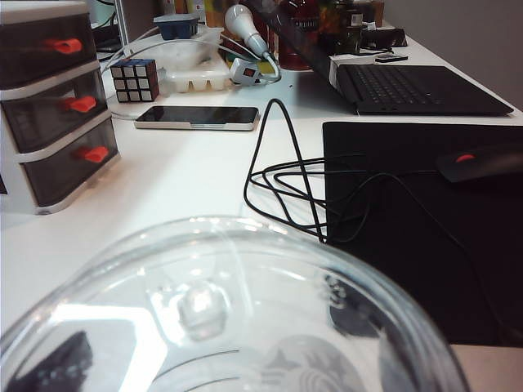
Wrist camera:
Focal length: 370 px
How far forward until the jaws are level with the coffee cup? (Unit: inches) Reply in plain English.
3.4 inches more.
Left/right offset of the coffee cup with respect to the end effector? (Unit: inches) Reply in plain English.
Around 0.5 inches left.
